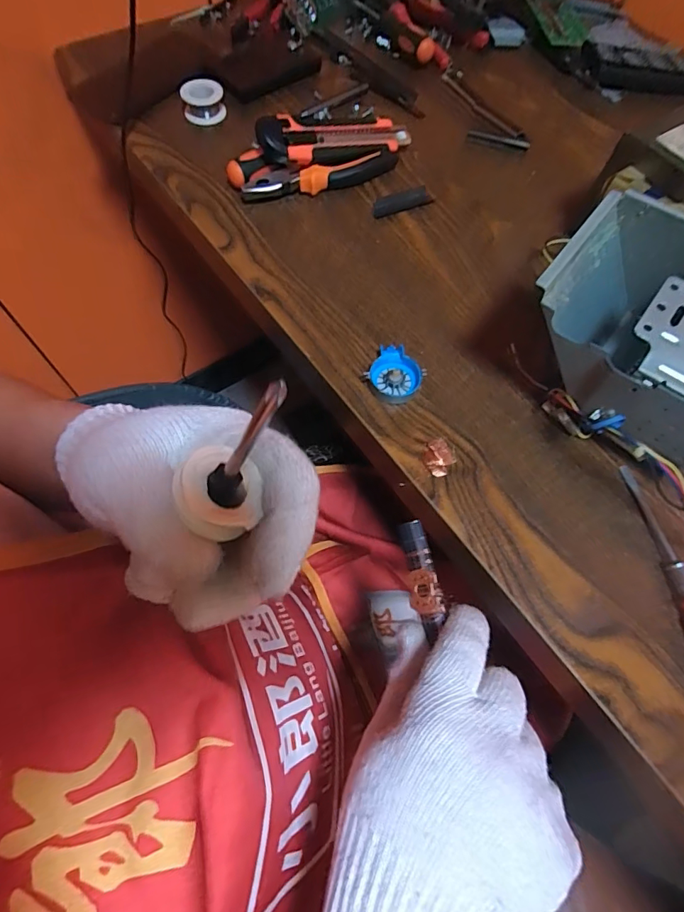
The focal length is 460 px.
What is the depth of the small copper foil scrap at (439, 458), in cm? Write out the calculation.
Edge pixels: (426, 443), (447, 474)
Physical size ≈ 2.6 cm
Apparent size = √((447 − 426)² + (474 − 443)²) = 37 px
Depth = focal length × physical size / apparent size = 460 × 2.6 / 37 = 32.3 cm
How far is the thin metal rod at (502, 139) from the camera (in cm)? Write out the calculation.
Edge pixels: (467, 134), (529, 145)
Physical size ≈ 6.7 cm
Apparent size = √((529 − 467)² + (145 − 134)²) = 63 px
Depth = focal length × physical size / apparent size = 460 × 6.7 / 63 = 48.9 cm
